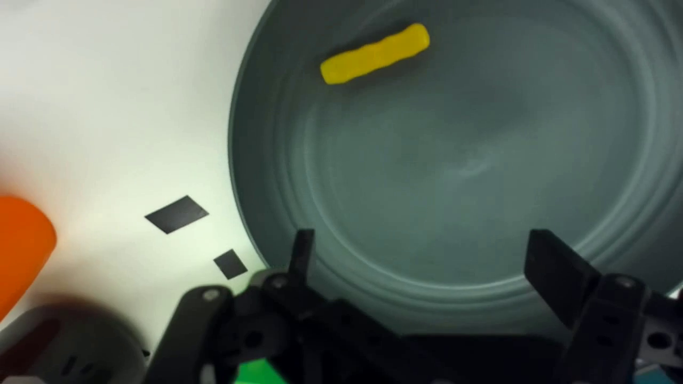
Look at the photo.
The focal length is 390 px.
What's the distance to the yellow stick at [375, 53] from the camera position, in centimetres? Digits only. 18.9
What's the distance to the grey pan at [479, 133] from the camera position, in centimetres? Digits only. 21.5
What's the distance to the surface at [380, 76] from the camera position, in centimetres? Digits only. 20.4
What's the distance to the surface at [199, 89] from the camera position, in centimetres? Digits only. 21.9
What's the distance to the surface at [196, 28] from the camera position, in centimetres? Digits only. 20.4
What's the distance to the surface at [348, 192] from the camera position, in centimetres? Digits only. 23.6
